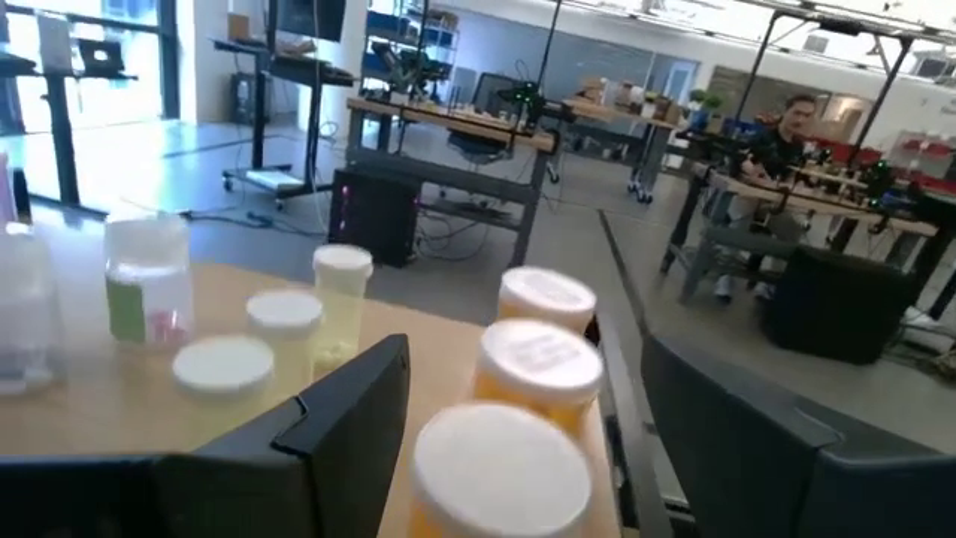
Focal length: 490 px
Pulled directly away from the camera, would the bottle seen at (147, 238) lead the way ahead of the white cap seen at (499, 468)? Answer: yes
If the only one of the white cap seen at (499, 468) and the bottle seen at (147, 238) left unmoved is the one nearest the lens, is the white cap seen at (499, 468) left unmoved? Answer: yes
To shift the view from the bottle seen at (147, 238) toward the white cap seen at (499, 468), should the camera pan left or right? Answer: right
If an object sitting exactly at the photo's centre swapped places with the bottle seen at (147, 238), which way would that object move, right or left? Answer: left
